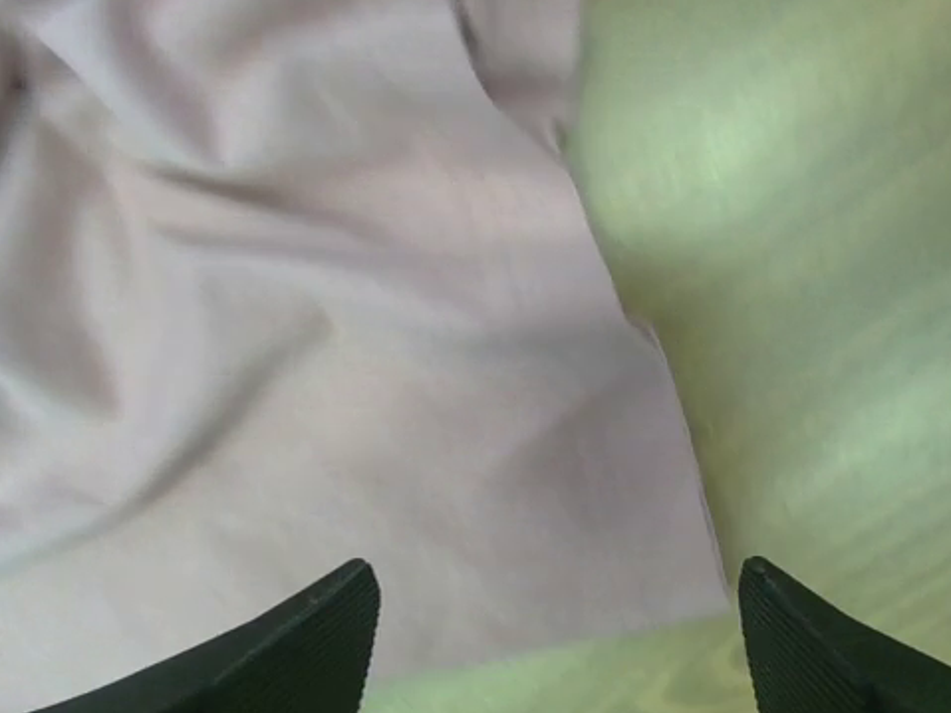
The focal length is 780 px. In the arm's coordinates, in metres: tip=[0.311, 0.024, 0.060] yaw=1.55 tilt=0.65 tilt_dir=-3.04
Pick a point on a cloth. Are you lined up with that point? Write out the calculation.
Cloth: at (286, 320)
Going straight down, the gripper lands at: (578, 510)
Offset right in the picture ≈ -0.071 m
Offset up in the picture ≈ 0.048 m
Picture right, in the arm's axes = (cos(yaw), sin(yaw)) = (cos(1.55), sin(1.55)) = (0.021, 1.000)
Picture up, in the arm's axes = (-sin(yaw), cos(yaw)) = (-1.000, 0.021)
Move = offset right × picture right + offset up × picture up = -0.071 × (0.021, 1.000) + 0.048 × (-1.000, 0.021) = (-0.049, -0.070) m
Goal = tip + move = (0.311, 0.024) + (-0.049, -0.070) = (0.262, -0.046) m
Distance to move = √((-0.049)² + (-0.070)²) = 0.085 m
Lined up (within 0.02 m)? 0.085 ≥ 0.02, so no
